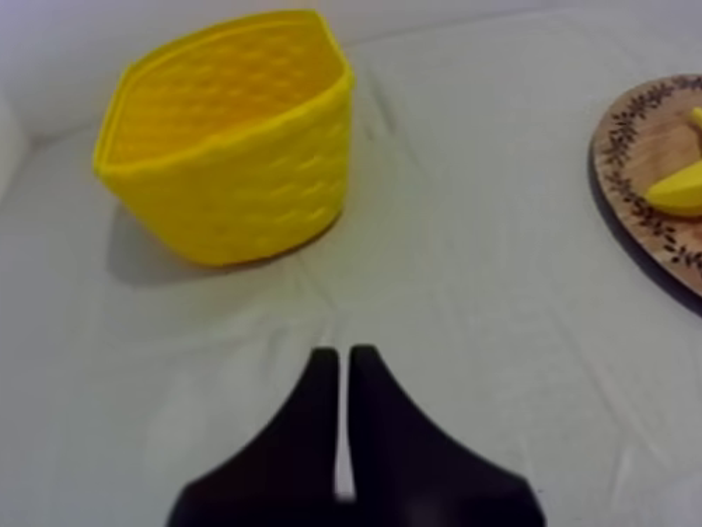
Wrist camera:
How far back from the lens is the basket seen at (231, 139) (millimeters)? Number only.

321

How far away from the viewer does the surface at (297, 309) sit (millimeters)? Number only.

381

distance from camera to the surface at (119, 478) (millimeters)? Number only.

310

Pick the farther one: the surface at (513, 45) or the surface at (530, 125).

surface at (513, 45)

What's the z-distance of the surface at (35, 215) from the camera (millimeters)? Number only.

551

